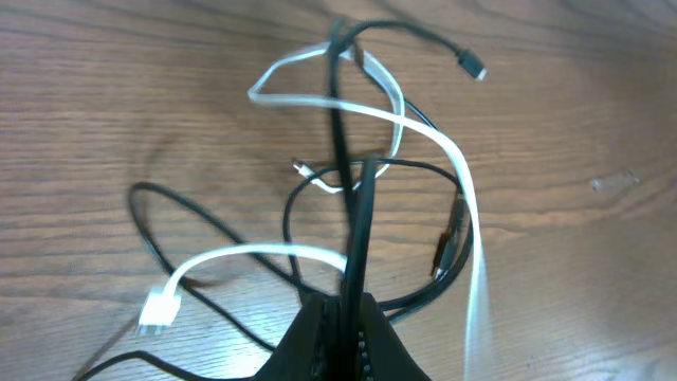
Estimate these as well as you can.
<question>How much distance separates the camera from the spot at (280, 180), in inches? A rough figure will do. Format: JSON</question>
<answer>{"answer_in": 11}</answer>
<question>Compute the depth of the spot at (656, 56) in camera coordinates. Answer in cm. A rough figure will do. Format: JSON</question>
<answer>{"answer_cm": 43}</answer>
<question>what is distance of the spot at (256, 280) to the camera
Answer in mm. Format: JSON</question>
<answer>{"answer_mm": 277}</answer>
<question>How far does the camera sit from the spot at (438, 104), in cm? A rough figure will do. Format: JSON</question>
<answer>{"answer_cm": 33}</answer>
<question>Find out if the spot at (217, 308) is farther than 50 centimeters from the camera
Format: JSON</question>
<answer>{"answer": false}</answer>
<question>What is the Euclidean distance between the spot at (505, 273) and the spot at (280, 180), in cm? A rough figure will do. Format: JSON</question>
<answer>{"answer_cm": 25}</answer>
